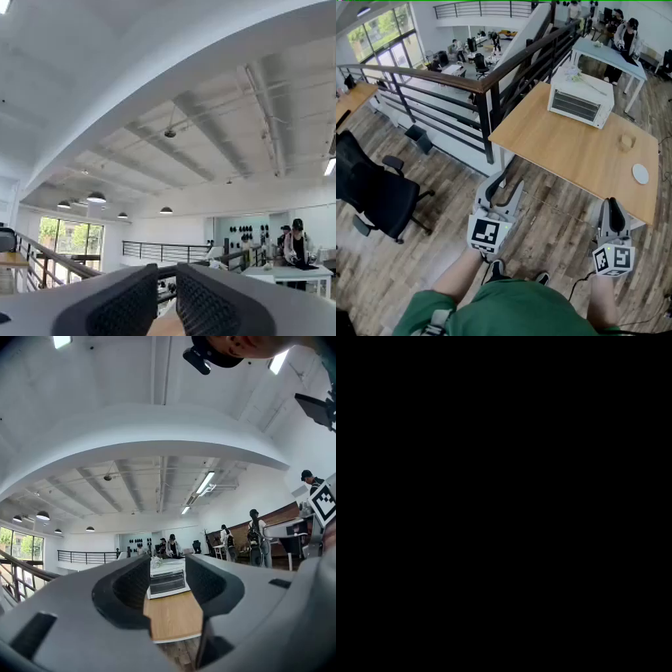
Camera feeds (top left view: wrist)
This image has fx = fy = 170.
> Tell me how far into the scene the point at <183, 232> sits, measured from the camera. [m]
Approximately 7.21 meters.
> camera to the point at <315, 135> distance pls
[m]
Approximately 3.39 meters.
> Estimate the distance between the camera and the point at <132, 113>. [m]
Approximately 1.35 meters.
